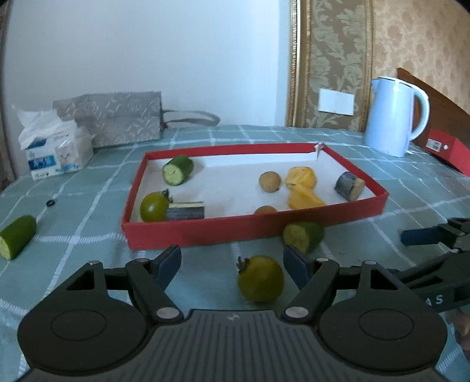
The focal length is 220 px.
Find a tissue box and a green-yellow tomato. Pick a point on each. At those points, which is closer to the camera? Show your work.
Tissue box: at (56, 153), depth: about 30.9 cm
Green-yellow tomato: at (260, 278), depth: about 13.7 cm
Compare the depths: 13.7 < 30.9
Closer: green-yellow tomato
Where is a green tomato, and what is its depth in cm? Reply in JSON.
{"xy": [154, 206], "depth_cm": 20.5}
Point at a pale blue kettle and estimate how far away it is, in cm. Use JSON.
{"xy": [395, 116], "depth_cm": 48.0}
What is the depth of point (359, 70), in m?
0.68
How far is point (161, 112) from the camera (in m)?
0.50
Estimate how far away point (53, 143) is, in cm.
30.4
